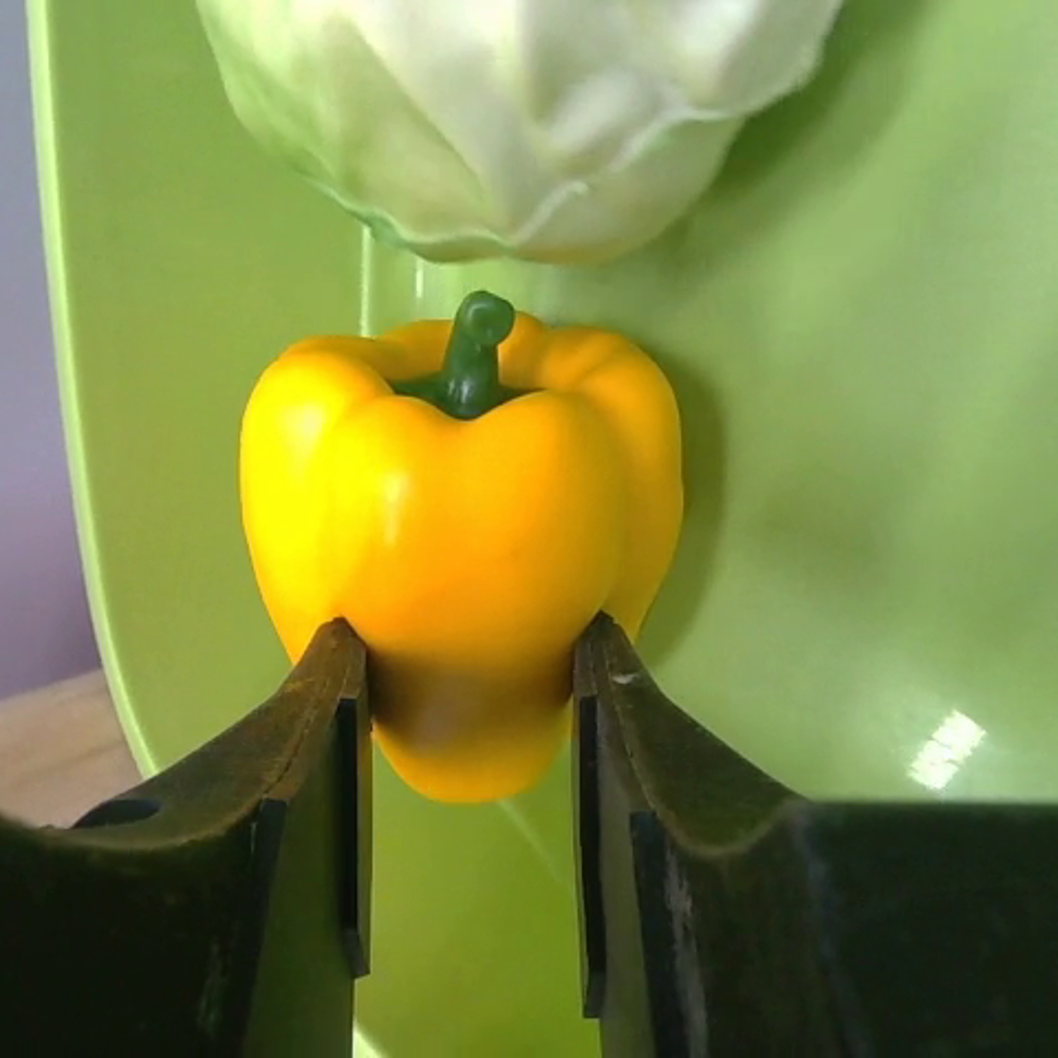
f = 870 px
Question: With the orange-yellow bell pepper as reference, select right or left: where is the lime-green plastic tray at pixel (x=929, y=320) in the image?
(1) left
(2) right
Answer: 2

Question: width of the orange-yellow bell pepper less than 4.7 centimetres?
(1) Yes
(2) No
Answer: 2

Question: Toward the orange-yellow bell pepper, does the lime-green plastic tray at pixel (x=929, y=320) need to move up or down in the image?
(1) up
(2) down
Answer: 2

